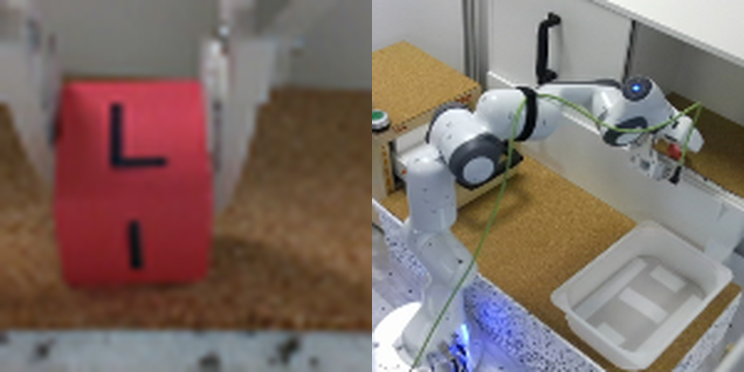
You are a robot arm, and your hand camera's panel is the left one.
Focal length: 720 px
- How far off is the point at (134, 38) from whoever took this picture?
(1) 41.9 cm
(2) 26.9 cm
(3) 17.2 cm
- 1
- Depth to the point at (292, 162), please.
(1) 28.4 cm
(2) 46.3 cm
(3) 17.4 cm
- 1
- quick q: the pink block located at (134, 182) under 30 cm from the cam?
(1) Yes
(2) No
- 1
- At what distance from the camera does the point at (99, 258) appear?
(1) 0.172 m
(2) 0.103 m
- 1
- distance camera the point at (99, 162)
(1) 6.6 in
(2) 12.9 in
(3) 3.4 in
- 1
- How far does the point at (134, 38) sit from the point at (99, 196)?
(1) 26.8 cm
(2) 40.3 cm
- 1
